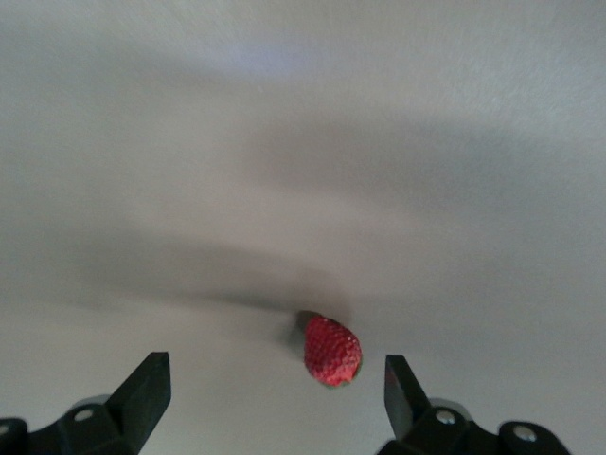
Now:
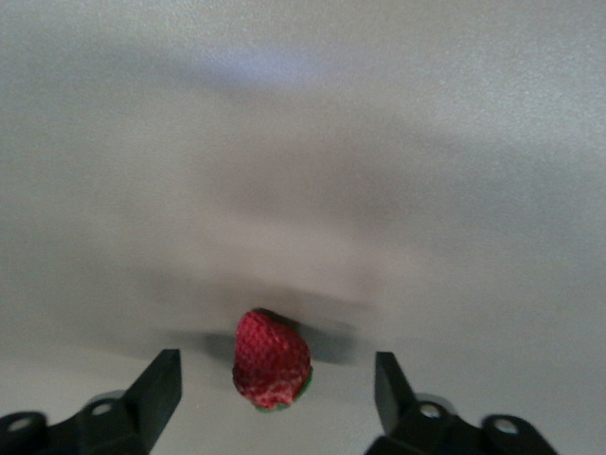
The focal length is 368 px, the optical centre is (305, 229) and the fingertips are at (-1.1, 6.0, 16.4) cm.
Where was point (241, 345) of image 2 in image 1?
[313, 342]
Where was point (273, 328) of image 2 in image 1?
[334, 327]
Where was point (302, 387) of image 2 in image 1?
[357, 368]
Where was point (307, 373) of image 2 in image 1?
[359, 358]
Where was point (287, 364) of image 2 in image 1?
[347, 353]
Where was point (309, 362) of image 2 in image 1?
[360, 351]
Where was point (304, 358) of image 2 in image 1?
[358, 348]
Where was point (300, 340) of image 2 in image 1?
[353, 335]
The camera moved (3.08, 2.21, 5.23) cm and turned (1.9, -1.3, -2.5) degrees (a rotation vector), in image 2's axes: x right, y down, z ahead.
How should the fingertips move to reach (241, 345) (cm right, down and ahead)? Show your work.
Match in image 1: (313, 342)
Lens distortion: small
Without the rotation = (313, 342) rotated by (-1.9, 1.3, 2.5) degrees = (316, 356)
Shift in x = 316 - 241 = 75 px
Pixels from centre = 316 - 305 = 11 px
Depth = (focal length * move right - pixels from centre * move ahead) / shift = (368 * 3.08 - 11 * 5.23) / 75 = (1133.44 - 57.53) / 75 = 1075.91 / 75 = 14.3 cm
Right of the camera = (x - centre x) * depth / focal length = (241 - 305) * 14.3 / 368 = -2.5 cm
Down from the camera = (y - centre y) * depth / focal length = (345 - 229) * 14.3 / 368 = 4.5 cm
From the fingertips = (right, down, depth) - fingertips = (-2.5, 4.5, 14.3) - (-1.1, 6.0, 16.4) = (-1.4, -1.5, -2.1) cm
Between the fingers? maybe
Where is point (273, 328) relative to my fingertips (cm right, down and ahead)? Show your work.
Match in image 1: (334, 327)
Lens distortion: small
Without the rotation = (334, 327) rotated by (-1.9, 1.3, 2.5) degrees = (338, 342)
Shift in x = 338 - 273 = 65 px
Pixels from centre = 338 - 305 = 33 px
Depth = (focal length * move right - pixels from centre * move ahead) / shift = (368 * 3.08 - 33 * 5.23) / 65 = (1133.44 - 172.59) / 65 = 960.85 / 65 = 14.8 cm
Right of the camera = (x - centre x) * depth / focal length = (273 - 305) * 14.8 / 368 = -1.3 cm
Down from the camera = (y - centre y) * depth / focal length = (328 - 229) * 14.8 / 368 = 4.0 cm
From the fingertips = (right, down, depth) - fingertips = (-1.3, 4.0, 14.8) - (-1.1, 6.0, 16.4) = (-0.2, -2.0, -1.6) cm
Between the fingers? no
